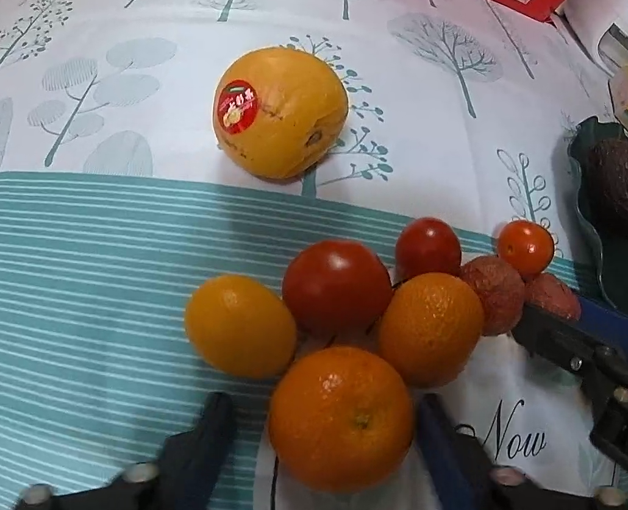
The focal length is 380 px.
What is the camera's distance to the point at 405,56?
0.216 m

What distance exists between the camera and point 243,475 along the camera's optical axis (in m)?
0.107

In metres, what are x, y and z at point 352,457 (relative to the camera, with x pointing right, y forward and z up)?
(0.010, 0.085, -0.051)

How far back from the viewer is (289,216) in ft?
0.491

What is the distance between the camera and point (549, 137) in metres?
0.220

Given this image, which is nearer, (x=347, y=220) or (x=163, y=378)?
(x=163, y=378)

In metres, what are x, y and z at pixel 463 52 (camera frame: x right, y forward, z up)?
(0.110, 0.238, 0.157)

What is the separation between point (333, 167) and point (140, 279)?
9.3 cm

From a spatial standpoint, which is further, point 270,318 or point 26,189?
point 26,189

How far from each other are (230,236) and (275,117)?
4.8cm

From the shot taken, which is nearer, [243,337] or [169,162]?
[243,337]

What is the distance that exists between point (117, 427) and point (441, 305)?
0.114m

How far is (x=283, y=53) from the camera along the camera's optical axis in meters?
0.126

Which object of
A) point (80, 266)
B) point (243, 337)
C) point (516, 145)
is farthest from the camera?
point (516, 145)

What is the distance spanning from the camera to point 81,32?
18.1 centimetres

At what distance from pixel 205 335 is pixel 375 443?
0.055 m

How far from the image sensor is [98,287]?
12.3 cm

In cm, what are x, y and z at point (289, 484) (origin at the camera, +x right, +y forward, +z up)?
(-0.9, 10.9, -7.6)

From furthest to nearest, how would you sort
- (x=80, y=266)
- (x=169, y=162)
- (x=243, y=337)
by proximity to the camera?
(x=169, y=162), (x=80, y=266), (x=243, y=337)

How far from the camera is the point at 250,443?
112 mm

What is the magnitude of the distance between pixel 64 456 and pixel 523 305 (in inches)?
7.23

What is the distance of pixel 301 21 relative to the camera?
21.1 cm

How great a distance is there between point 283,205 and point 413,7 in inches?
9.26
